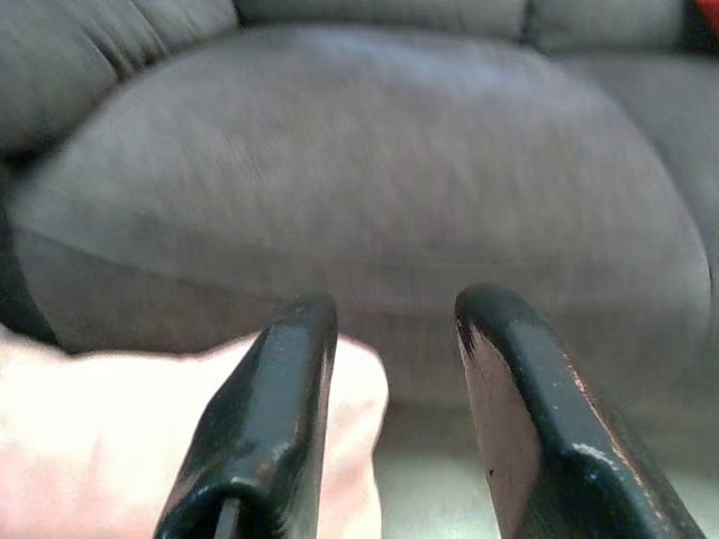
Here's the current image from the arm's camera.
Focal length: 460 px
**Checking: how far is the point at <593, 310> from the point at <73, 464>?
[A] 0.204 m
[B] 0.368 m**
B

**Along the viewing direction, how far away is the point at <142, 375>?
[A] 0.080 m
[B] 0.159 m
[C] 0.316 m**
C

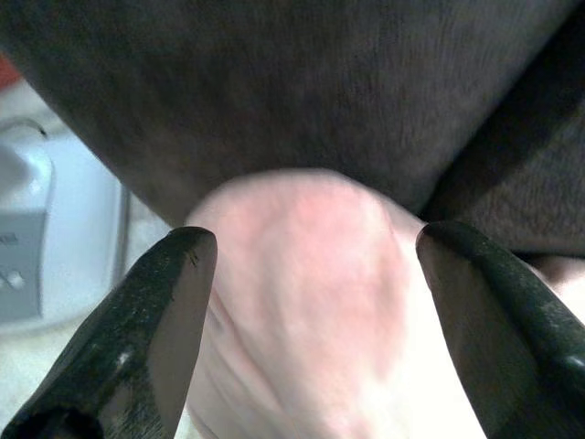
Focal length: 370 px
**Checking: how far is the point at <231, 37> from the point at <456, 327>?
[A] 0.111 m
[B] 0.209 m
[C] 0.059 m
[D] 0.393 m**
A

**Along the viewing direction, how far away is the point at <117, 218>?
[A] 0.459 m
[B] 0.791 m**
A

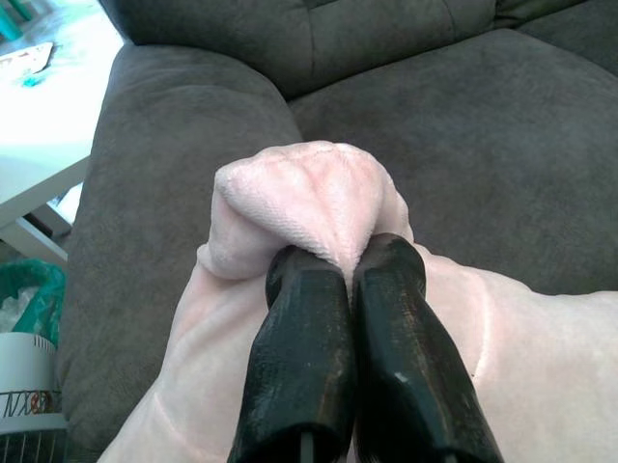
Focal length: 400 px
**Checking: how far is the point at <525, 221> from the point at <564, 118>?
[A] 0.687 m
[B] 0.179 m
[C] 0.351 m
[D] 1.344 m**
B

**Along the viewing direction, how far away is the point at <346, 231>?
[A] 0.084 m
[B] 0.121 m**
A

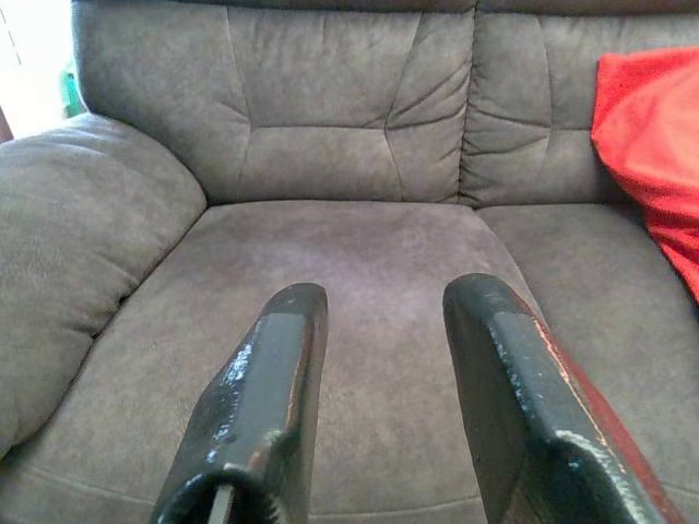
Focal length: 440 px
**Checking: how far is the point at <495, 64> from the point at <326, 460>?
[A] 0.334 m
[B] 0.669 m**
B

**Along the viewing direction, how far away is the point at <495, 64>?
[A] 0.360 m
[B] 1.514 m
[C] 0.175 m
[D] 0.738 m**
D

